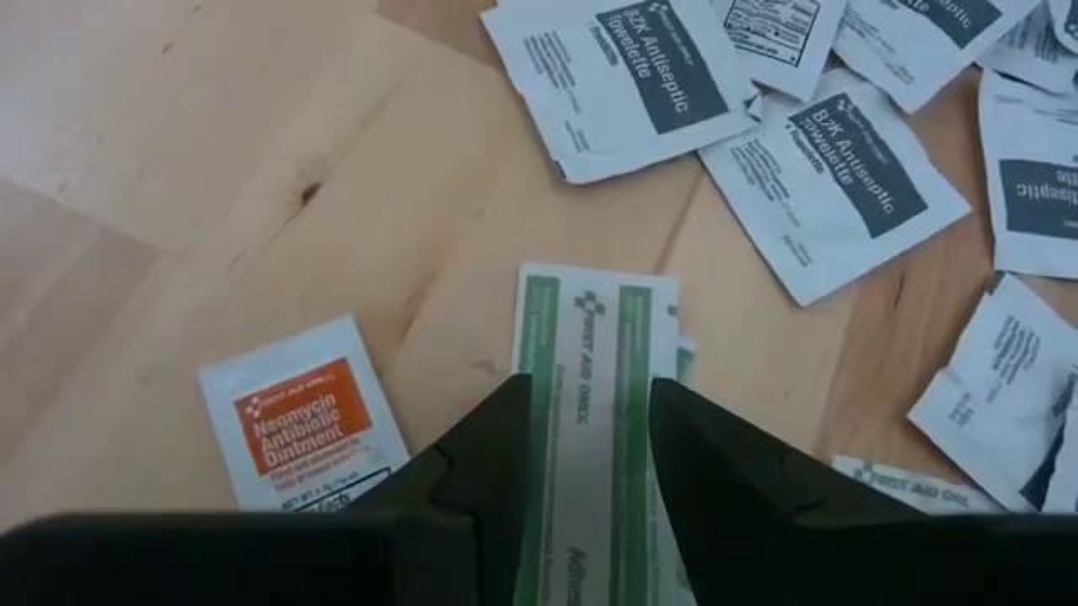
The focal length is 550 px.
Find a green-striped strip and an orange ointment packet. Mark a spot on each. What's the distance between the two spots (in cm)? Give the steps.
Green-striped strip: at (587, 404), depth ≈ 11.4 cm
Orange ointment packet: at (302, 419), depth ≈ 10.7 cm
Offset across the image ≈ 5.6 cm
Depth offset = 11.4 - 10.7 = 0.7 cm
Total distance = sqrt(offset across the image^2 + depth offset^2) = sqrt(5.6^2 + 0.7^2) = 5.6 cm
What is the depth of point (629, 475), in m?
0.111
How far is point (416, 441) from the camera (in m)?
0.109
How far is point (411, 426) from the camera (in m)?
0.109
